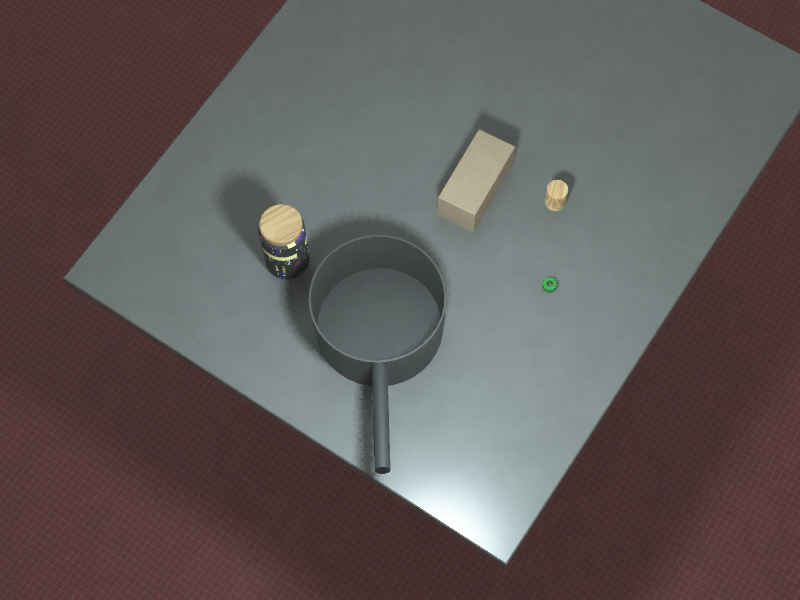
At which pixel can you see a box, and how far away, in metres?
(476, 180), 2.412 metres

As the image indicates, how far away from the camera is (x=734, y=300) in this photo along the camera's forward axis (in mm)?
3203

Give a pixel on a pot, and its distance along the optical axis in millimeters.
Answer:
(378, 318), 2394 millimeters

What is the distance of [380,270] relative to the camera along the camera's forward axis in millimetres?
2423

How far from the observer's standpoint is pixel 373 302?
240.4 cm

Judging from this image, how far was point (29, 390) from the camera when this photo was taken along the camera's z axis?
3.149 m

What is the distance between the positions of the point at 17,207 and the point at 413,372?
1.299 meters

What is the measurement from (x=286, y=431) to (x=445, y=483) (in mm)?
861

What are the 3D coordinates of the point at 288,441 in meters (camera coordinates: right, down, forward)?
(-0.219, 0.278, 3.102)

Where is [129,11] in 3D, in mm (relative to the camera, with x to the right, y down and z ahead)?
(-597, -636, 3478)

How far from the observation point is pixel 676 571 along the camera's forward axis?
9.830 feet

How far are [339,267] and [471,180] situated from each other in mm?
244

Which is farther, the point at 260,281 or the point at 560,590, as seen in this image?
the point at 560,590

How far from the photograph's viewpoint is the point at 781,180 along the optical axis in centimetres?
330.3

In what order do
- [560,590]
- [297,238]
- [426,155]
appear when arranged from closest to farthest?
[297,238], [426,155], [560,590]

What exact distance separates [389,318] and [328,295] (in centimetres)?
10.1

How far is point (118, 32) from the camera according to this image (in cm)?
345.8

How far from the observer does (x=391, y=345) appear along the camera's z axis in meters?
2.377

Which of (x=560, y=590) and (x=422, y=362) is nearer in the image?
(x=422, y=362)
